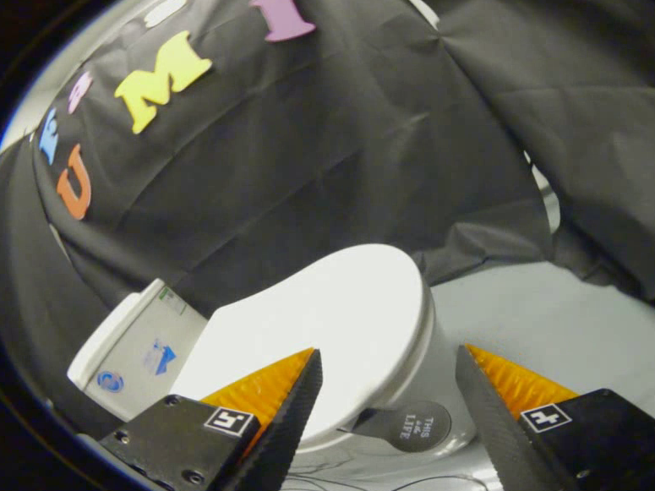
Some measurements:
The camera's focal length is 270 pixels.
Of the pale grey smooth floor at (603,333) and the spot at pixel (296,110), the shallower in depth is the pale grey smooth floor at (603,333).
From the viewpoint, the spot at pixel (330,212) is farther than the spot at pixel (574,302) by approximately 484 mm.
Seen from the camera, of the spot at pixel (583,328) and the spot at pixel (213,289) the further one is the spot at pixel (213,289).
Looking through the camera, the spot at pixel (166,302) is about 498 mm away.
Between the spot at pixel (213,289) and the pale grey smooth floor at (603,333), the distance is 1296 mm.
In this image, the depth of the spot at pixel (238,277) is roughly 1045 mm.
